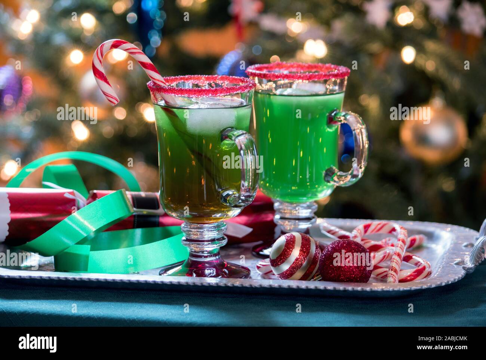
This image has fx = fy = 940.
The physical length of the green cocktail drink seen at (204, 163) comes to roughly 140 mm.
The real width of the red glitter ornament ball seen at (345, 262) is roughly 36 mm.
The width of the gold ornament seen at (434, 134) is 74 mm.
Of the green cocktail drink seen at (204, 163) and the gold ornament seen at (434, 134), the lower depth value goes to the green cocktail drink.
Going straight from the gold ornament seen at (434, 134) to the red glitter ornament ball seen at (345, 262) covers 487 mm.
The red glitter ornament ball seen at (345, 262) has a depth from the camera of 634 mm.
